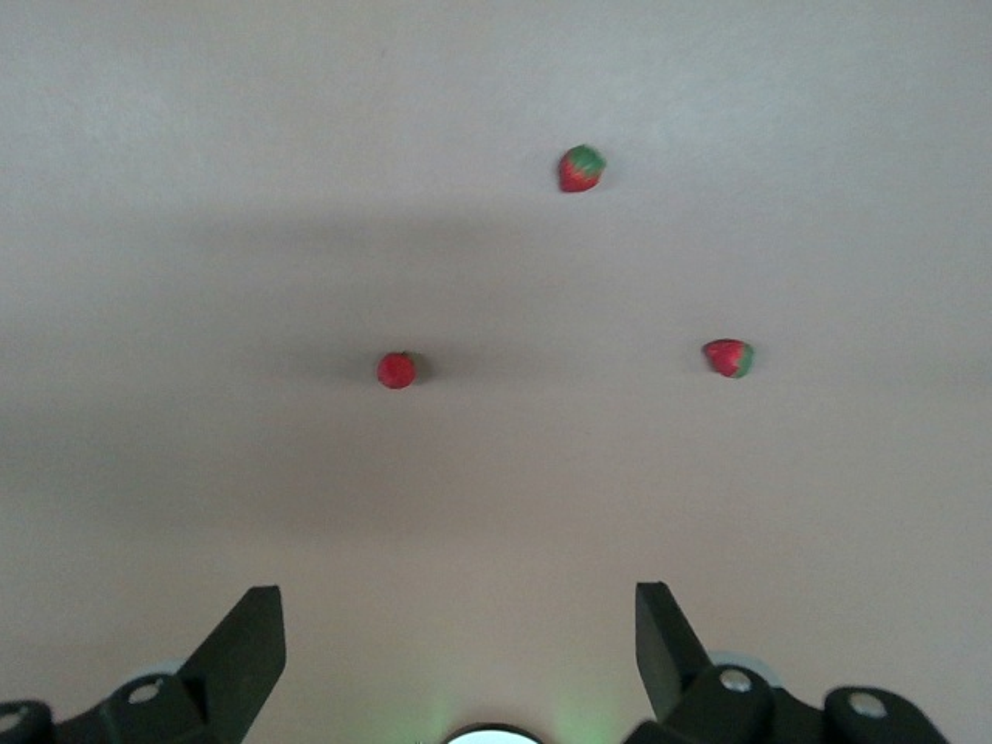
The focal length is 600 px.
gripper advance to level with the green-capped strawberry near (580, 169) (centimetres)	29.4
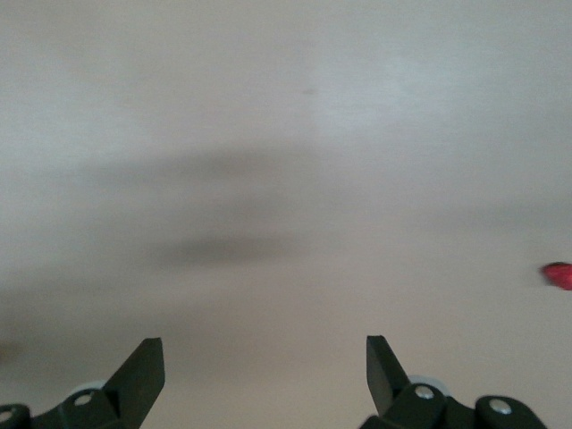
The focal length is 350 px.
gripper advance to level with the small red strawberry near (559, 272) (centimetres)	22.5
